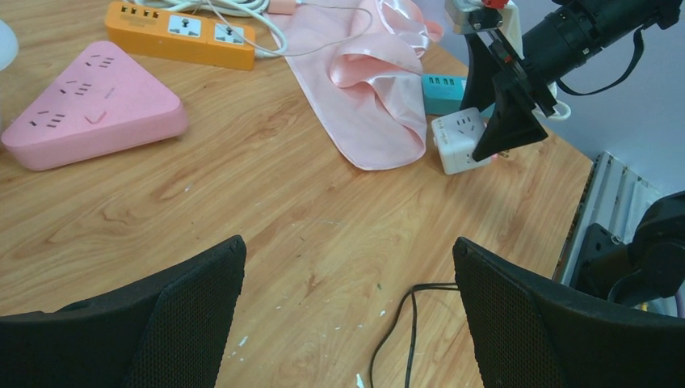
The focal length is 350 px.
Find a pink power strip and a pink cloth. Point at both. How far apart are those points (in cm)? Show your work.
Pink power strip: pixel (106, 111), depth: about 30.1 cm
Pink cloth: pixel (358, 77), depth: about 47.1 cm
Offset across the image: about 24.1 cm
Depth offset = 47.1 - 30.1 = 17.0 cm
Distance = sqrt(offset across the image^2 + depth offset^2) = sqrt(24.1^2 + 17.0^2) = 29.5 cm
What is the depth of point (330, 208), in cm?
36.9
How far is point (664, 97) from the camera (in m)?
0.541
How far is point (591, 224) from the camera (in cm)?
48.9
